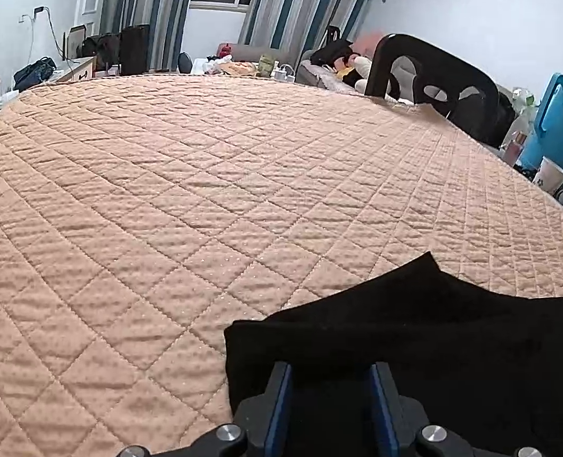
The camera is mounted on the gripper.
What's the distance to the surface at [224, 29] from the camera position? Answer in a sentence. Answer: The distance between the lens and the surface at [224, 29] is 350.9 centimetres.
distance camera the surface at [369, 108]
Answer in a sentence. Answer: The depth of the surface at [369, 108] is 55.8 centimetres.
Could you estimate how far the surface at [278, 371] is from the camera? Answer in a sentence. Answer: Relative to the camera, the surface at [278, 371] sits at a depth of 10.6 centimetres.
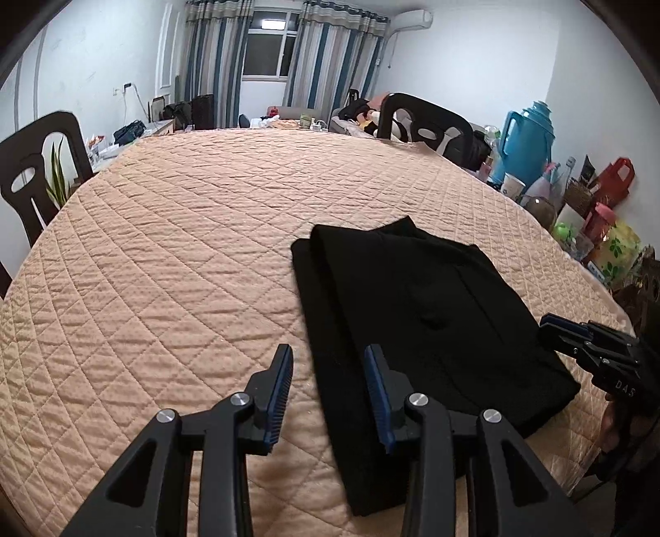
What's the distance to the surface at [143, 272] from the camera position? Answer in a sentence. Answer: The distance between the lens and the surface at [143, 272] is 16.9 centimetres.
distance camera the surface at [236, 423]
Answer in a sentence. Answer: The depth of the surface at [236, 423] is 6.7 centimetres.
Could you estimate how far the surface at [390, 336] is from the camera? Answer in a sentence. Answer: Relative to the camera, the surface at [390, 336] sits at a depth of 14.2 centimetres.
